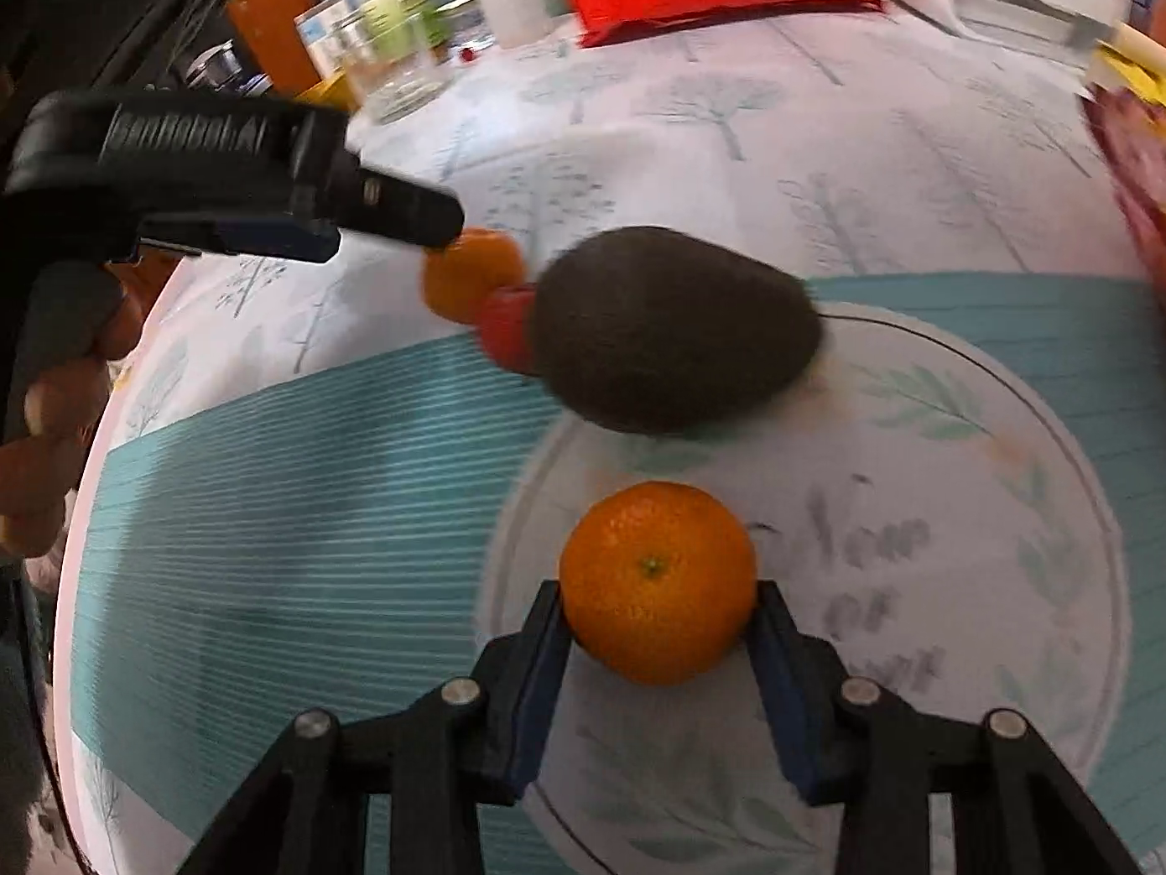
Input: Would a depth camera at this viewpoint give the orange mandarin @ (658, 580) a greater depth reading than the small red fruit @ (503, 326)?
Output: No.
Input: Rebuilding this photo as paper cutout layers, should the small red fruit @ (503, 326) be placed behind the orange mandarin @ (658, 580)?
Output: Yes.
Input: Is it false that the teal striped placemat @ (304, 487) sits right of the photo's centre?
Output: Yes.
